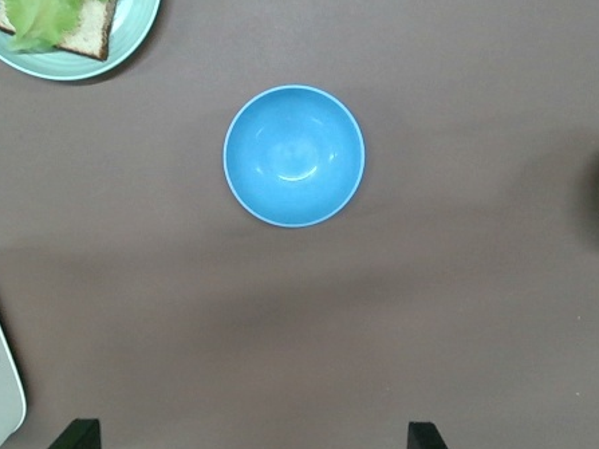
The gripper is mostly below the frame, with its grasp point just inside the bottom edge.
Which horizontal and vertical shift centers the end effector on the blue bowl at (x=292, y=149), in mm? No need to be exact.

right: 13 mm, up: 118 mm

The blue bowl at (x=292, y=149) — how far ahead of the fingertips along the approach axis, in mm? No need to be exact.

383 mm

